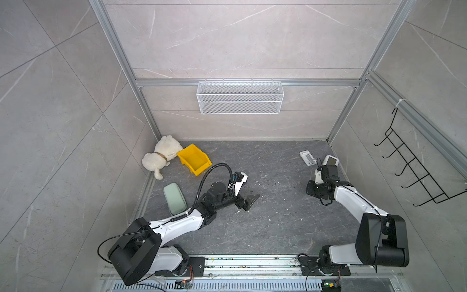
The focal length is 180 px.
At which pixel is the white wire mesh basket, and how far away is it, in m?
(215, 99), 0.905 m
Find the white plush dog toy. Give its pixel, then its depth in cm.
(166, 147), 107.3 cm
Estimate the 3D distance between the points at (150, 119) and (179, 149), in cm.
26.0
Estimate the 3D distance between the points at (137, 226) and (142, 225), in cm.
1.2
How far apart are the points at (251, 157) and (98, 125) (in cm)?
79.0
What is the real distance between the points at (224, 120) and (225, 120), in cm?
0.9
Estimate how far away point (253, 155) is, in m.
1.152
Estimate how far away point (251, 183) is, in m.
1.016
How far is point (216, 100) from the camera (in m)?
0.905
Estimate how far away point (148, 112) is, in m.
1.060
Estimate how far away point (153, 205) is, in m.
0.932
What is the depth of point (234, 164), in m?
1.104
